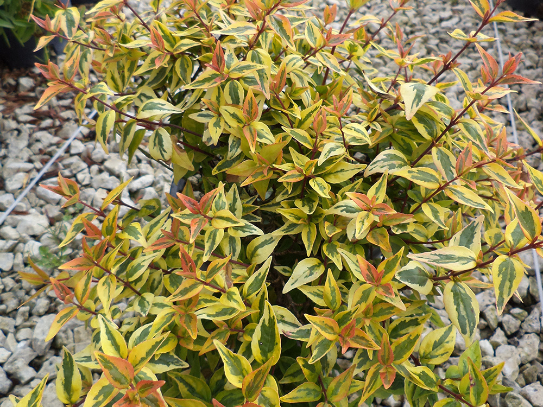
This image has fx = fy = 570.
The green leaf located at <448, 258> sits 304 millimeters from the camera.
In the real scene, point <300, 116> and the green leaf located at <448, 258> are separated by 128 millimeters, point to point.
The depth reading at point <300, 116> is 362 millimeters.
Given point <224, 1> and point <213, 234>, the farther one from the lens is point <224, 1>.
